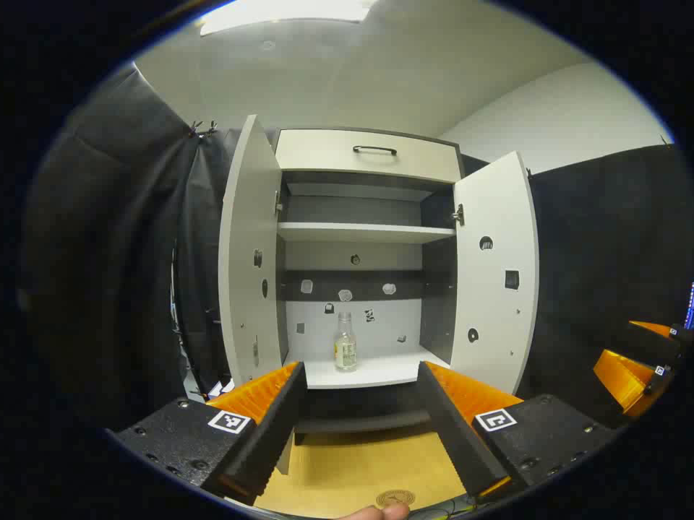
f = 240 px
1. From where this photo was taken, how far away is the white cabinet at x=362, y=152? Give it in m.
0.526
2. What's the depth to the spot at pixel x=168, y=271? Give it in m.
0.670
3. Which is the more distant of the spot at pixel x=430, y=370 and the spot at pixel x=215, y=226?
spot at pixel x=215, y=226
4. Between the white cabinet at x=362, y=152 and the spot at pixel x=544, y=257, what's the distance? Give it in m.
1.060
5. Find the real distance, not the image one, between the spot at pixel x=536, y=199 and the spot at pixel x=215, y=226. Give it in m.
1.532
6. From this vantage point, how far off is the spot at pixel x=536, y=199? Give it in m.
0.883
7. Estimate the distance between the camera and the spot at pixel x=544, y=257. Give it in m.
0.857
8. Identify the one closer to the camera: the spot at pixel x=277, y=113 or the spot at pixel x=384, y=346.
spot at pixel x=384, y=346
